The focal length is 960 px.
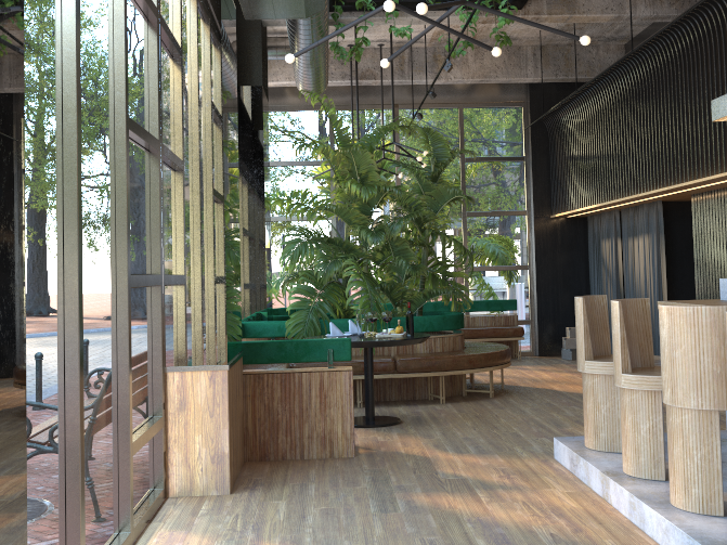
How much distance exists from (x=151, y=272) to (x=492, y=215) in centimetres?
901

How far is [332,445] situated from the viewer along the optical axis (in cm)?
695

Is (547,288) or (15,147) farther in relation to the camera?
(547,288)

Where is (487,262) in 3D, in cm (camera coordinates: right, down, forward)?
(184, -15, 1428)

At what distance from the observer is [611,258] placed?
12.7 m

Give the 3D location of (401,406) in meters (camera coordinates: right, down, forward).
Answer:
(0.37, 1.30, 9.40)

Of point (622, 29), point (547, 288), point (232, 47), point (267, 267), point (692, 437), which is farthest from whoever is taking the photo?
point (547, 288)

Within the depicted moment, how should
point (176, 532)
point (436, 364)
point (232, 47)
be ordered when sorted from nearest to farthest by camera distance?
point (176, 532) → point (232, 47) → point (436, 364)

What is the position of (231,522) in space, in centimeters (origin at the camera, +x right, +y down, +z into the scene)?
(-70, 134, 526)

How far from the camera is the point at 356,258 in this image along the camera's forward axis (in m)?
9.97

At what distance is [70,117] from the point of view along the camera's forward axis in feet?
12.8

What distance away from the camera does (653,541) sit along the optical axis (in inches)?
182

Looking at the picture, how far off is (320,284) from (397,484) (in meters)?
4.30

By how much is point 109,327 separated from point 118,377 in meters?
0.30

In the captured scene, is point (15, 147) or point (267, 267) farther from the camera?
point (267, 267)

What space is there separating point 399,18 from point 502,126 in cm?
463

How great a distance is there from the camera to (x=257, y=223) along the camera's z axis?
991 centimetres

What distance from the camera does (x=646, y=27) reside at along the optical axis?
493 inches

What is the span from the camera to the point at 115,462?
15.8 feet

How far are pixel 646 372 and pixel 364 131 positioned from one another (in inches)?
368

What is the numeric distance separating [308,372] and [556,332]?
775 centimetres

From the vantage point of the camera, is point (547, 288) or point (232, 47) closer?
point (232, 47)

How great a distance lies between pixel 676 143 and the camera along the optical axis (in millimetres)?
9036
